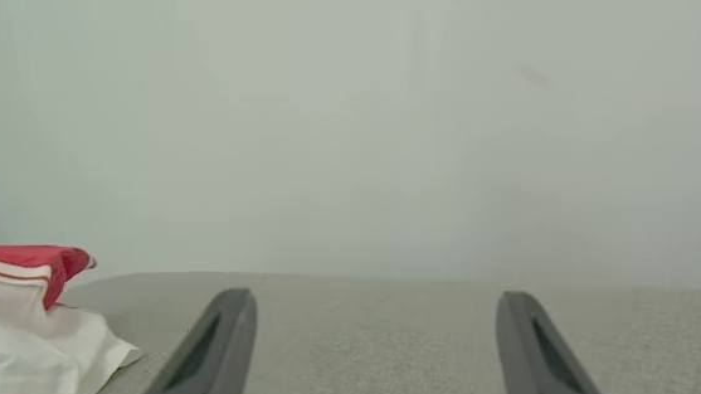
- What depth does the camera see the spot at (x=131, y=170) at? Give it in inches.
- Somewhere near 36.0in.
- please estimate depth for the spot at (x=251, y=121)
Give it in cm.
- Around 76.8cm.
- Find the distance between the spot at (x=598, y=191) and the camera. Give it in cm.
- I'd say 58.7cm.
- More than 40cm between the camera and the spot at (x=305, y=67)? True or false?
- true
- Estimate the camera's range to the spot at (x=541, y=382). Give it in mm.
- It's about 86mm away.
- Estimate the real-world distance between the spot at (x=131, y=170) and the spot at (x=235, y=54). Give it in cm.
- Straight line: 28.1cm.
